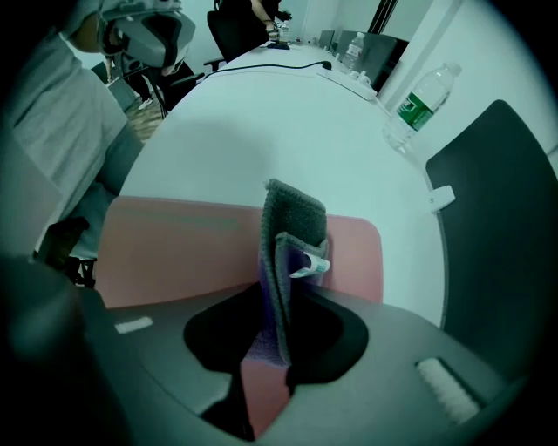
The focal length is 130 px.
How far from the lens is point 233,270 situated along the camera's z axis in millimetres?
122

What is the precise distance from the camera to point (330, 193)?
160 millimetres

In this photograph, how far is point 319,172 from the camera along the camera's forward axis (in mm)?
168

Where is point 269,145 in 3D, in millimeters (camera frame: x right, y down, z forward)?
(-13, -106, 174)

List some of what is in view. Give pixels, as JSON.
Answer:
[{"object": "folded cloth", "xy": [295, 229]}]

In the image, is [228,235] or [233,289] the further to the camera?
[228,235]

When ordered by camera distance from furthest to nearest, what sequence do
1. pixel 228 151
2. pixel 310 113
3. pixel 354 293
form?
pixel 310 113 → pixel 228 151 → pixel 354 293

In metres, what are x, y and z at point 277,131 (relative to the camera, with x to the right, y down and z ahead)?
(-0.002, -0.139, 0.185)

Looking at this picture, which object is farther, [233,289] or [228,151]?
[228,151]

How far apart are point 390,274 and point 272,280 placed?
16.2 centimetres

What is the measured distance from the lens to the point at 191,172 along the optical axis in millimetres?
149

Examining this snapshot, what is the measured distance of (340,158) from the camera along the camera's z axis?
182mm

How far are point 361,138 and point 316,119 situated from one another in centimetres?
9.4

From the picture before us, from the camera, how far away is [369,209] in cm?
16.0

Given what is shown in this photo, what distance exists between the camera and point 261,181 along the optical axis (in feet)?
0.507

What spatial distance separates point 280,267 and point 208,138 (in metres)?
0.206

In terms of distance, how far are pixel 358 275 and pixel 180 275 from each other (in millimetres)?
196

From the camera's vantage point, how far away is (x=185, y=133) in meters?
0.170
